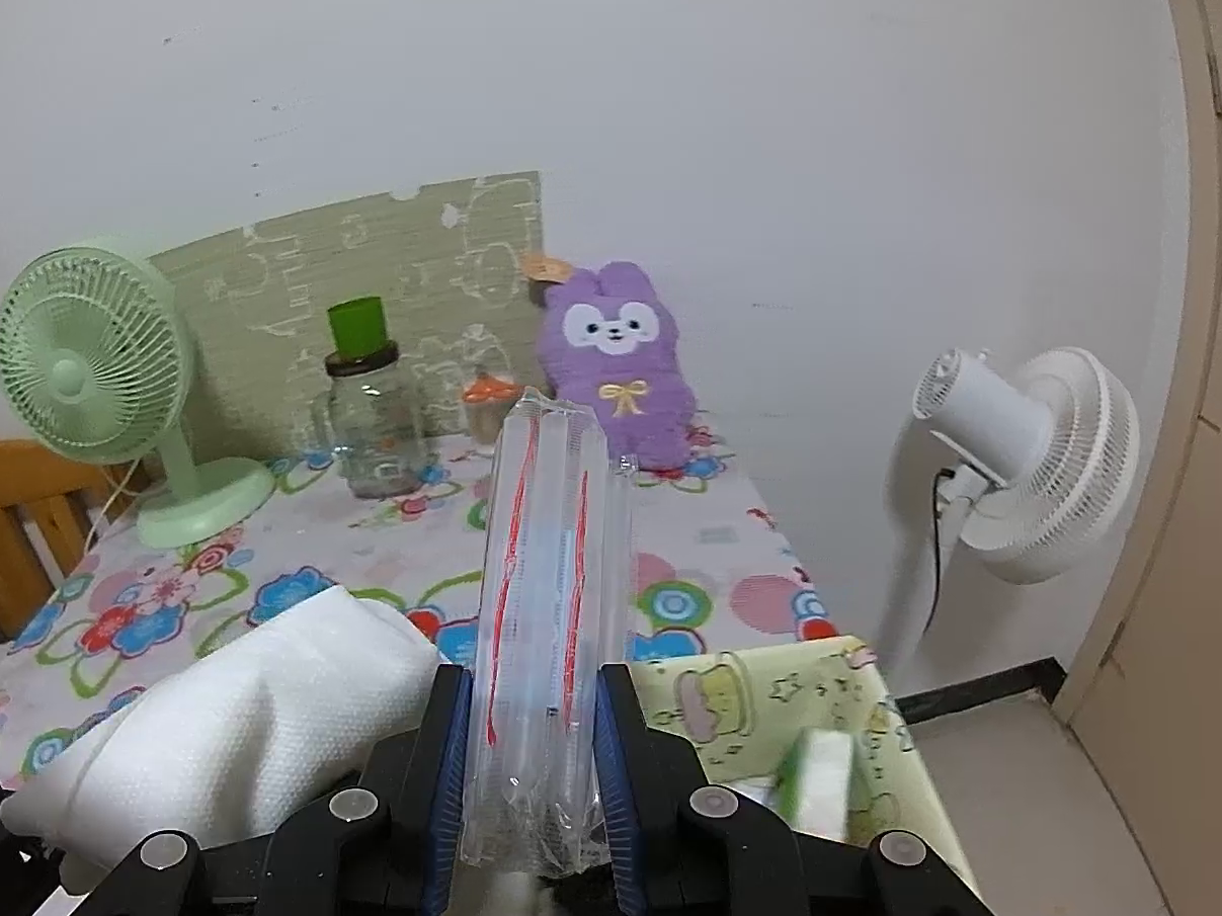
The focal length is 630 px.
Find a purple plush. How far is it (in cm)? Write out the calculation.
Pixel: (604, 347)
Opposite edges: (553, 386), (675, 356)
Span in pixels = √((675 − 553)² + (386 − 356)²) = 126 px
Real span ≈ 11.9 cm
Distance = focal length × real span ÷ span in pixels = 630 × 11.9 ÷ 126 = 59.5 cm
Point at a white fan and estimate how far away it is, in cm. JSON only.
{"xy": [1043, 439], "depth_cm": 49.3}
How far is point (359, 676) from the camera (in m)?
0.110
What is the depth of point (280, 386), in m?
0.676
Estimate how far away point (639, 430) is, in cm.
55.0
